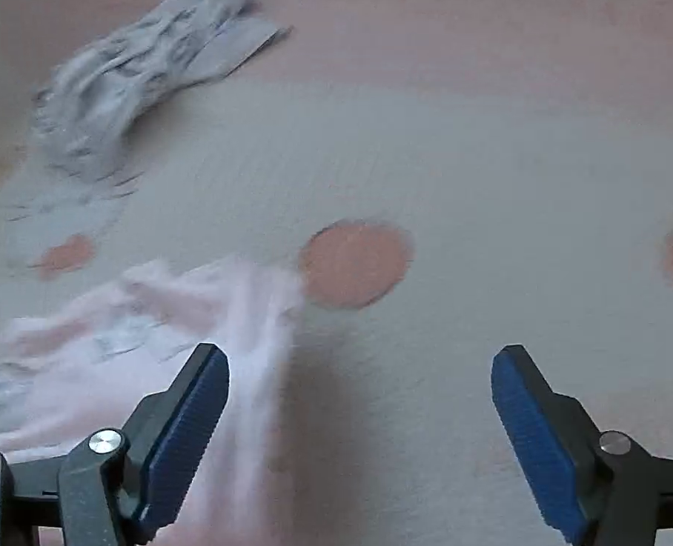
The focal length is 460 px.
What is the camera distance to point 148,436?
7.8 centimetres

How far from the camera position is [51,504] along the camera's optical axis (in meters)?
0.06

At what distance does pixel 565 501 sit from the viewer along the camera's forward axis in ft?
0.23

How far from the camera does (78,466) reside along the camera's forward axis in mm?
68

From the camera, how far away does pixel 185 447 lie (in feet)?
0.27

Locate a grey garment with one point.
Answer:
(144, 76)

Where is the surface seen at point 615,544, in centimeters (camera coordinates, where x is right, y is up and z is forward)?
(4.5, -4.6, 5.5)

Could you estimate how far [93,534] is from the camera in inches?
2.12

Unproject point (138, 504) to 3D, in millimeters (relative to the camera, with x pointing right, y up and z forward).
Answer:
(-33, -39, 64)

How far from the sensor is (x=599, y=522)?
0.196 ft

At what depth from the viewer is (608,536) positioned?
57mm

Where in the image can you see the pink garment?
[136,386]
